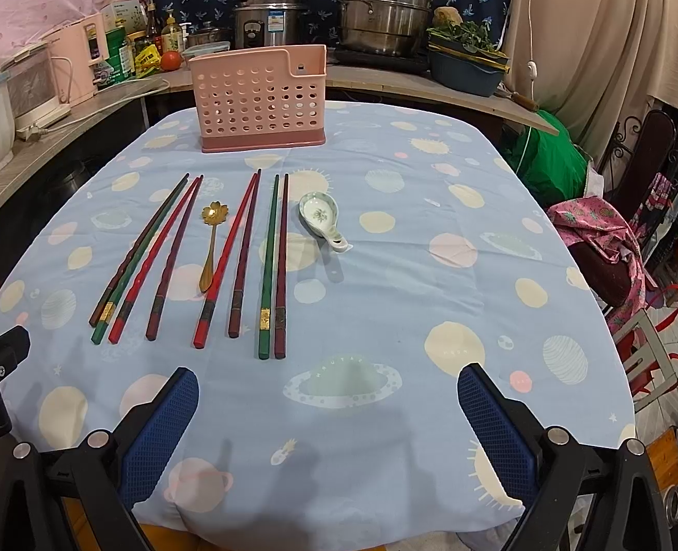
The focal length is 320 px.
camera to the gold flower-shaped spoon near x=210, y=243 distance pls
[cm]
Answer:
28.6 centimeters
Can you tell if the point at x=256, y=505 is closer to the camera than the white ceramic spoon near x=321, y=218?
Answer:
yes
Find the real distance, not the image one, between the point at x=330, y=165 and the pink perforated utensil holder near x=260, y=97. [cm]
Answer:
13.9 centimeters
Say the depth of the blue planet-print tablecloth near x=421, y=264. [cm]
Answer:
27.8 centimeters
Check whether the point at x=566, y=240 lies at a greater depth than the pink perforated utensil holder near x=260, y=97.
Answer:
yes
